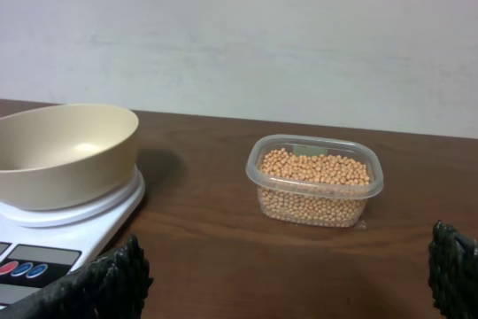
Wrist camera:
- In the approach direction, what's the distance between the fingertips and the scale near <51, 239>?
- 15.0 cm
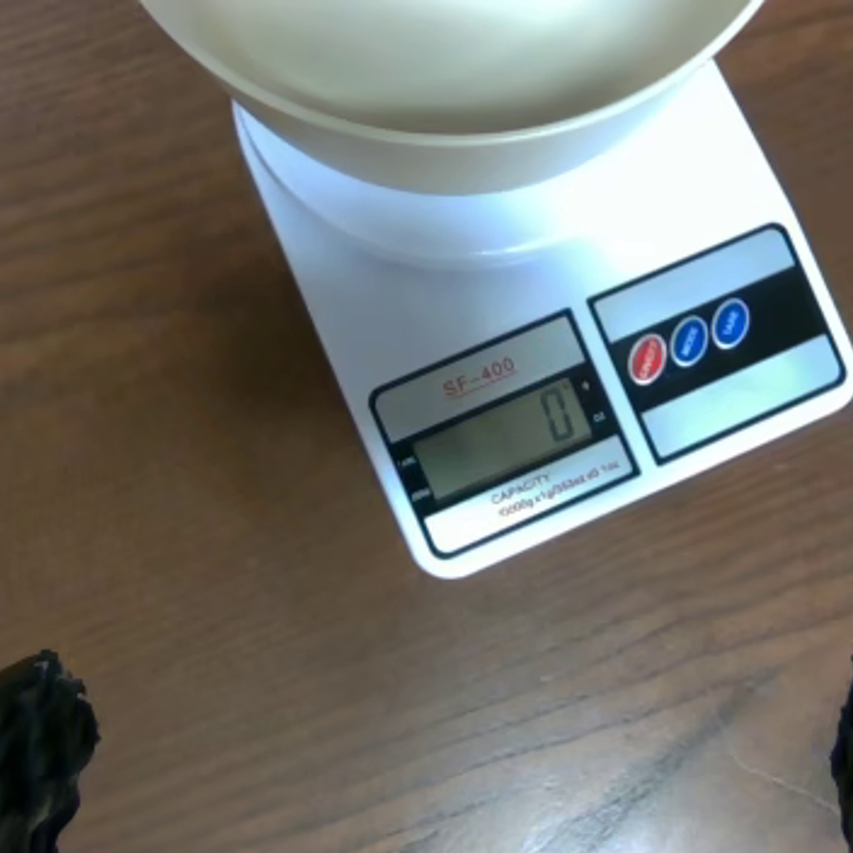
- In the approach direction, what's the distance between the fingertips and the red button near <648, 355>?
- 15.7 cm
